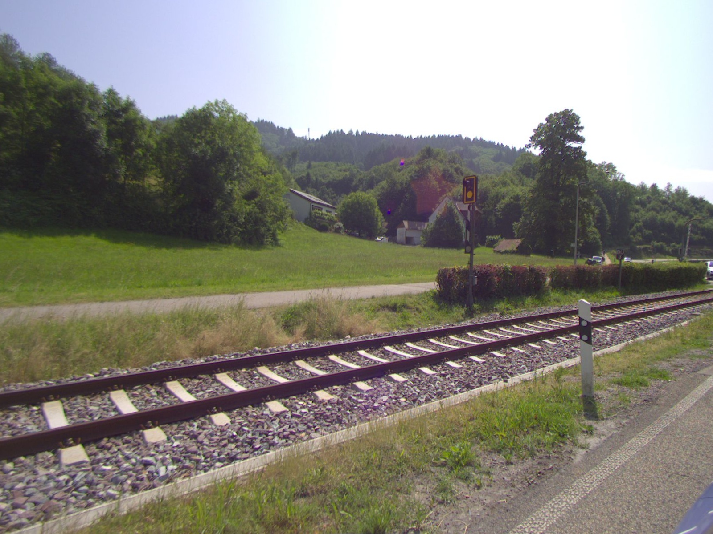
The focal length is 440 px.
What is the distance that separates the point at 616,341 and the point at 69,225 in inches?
1737

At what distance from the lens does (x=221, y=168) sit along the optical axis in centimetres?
5302

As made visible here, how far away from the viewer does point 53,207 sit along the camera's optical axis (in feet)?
131

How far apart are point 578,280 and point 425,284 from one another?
27.7 ft

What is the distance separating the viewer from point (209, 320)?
31.1ft

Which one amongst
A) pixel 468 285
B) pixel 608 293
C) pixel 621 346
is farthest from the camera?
pixel 608 293

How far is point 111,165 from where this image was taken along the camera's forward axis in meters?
41.9

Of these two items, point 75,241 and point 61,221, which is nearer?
point 75,241

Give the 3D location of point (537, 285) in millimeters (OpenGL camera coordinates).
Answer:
(7642, -753, -18418)

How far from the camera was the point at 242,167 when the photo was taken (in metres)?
50.2

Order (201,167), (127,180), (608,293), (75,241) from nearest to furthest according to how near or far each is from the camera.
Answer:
(608,293) → (75,241) → (201,167) → (127,180)

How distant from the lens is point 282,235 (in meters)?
68.7

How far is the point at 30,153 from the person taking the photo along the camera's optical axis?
41.7m

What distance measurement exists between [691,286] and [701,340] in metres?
23.2

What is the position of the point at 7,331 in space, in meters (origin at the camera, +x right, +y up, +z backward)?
(-5.43, -0.97, -7.10)

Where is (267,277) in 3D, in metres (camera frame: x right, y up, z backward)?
(-4.11, -0.48, -20.74)

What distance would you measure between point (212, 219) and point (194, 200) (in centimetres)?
298

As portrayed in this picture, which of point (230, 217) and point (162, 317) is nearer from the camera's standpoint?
point (162, 317)

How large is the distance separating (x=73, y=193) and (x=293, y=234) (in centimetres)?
3553

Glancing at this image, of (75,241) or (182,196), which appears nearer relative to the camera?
(75,241)

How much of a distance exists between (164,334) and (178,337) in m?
0.52

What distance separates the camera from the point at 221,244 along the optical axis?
47936 mm

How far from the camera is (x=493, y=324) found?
10810 mm
